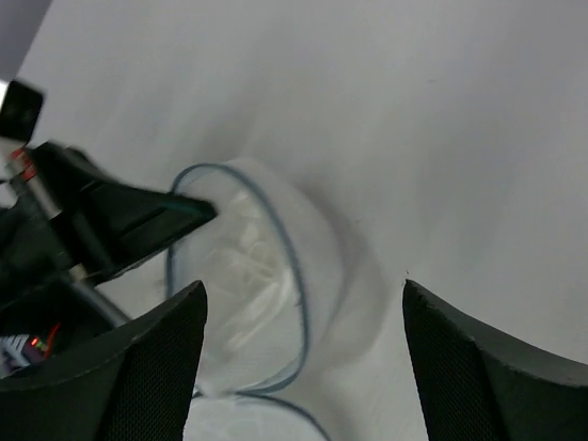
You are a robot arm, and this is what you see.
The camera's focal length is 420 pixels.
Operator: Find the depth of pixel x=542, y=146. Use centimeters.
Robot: 31.8 cm.
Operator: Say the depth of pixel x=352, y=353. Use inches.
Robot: 13.8 in.
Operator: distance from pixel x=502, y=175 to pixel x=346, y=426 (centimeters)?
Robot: 24.3 cm.
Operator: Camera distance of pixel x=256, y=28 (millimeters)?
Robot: 443 mm.
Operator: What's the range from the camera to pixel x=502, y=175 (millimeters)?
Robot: 326 mm.
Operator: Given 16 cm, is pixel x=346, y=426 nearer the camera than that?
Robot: No.
